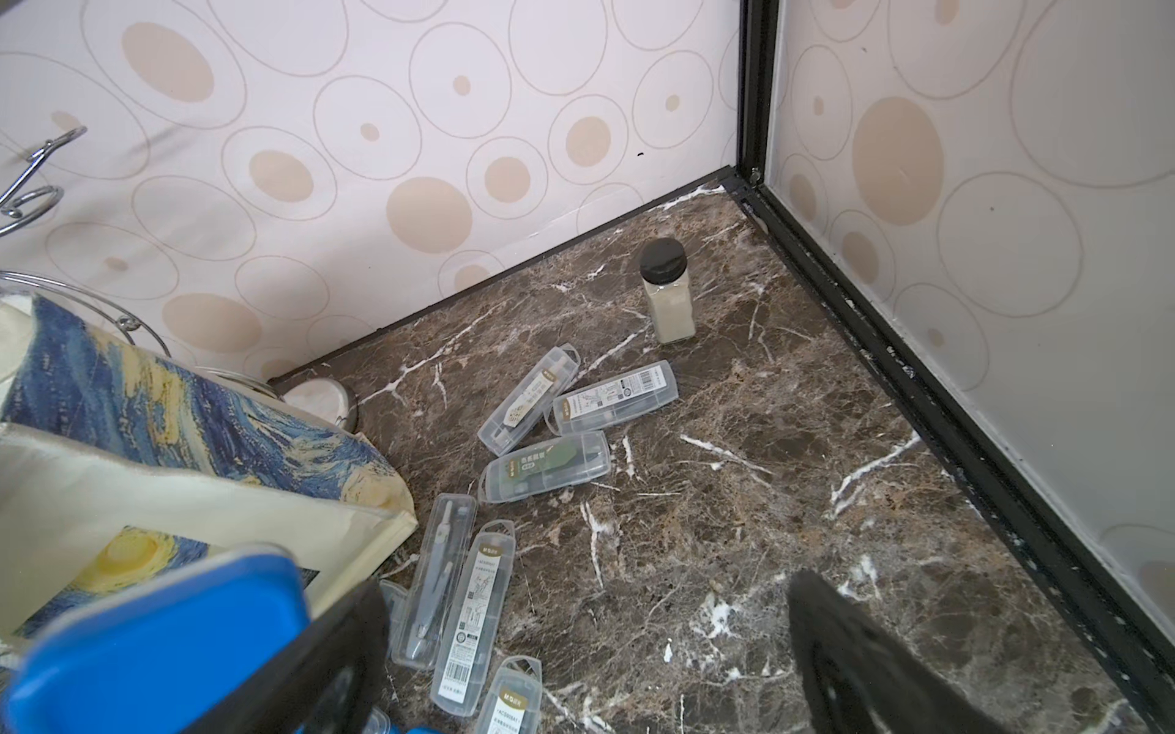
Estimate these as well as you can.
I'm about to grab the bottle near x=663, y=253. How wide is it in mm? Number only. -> 40
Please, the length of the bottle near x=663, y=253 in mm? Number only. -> 106
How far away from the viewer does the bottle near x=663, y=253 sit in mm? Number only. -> 371
